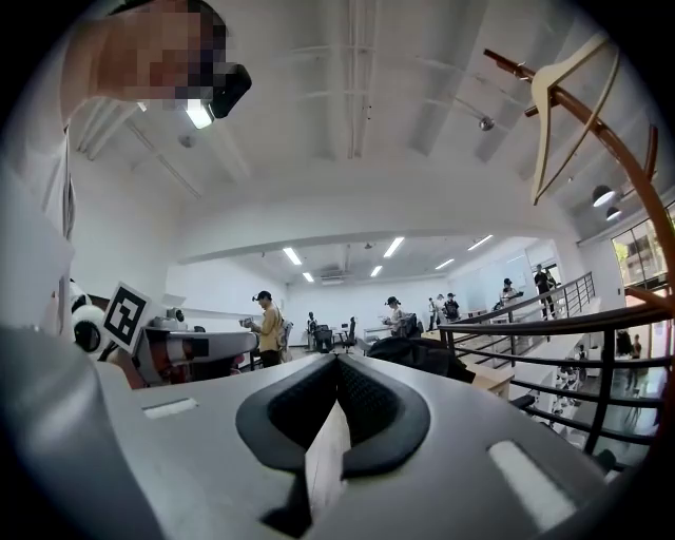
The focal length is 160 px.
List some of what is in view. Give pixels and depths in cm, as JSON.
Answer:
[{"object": "garment", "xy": [417, 354], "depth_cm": 41.5}]

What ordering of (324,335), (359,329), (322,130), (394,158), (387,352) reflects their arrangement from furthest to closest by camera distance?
(359,329) > (324,335) > (394,158) > (322,130) > (387,352)

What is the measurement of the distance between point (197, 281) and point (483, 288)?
8.023m

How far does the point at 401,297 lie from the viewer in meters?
5.532

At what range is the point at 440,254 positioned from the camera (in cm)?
528.1

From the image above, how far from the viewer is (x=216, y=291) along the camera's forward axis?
118.85 inches

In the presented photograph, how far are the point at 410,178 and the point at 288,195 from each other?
176.6 centimetres

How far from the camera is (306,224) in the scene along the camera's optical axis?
6.139 feet

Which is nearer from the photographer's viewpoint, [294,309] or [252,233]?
[252,233]

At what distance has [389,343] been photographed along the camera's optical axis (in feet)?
1.636

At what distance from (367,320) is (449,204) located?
4.374 m

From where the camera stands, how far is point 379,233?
1.873m

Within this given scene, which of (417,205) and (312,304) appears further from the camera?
(312,304)

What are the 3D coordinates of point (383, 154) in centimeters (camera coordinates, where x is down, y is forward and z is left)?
(-189.6, 211.5, -74.0)

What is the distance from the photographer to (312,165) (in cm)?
208.4

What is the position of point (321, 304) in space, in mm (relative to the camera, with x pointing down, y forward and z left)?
(1047, 5583, 538)

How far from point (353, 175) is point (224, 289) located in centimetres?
354.7

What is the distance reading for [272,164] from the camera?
6.826 feet
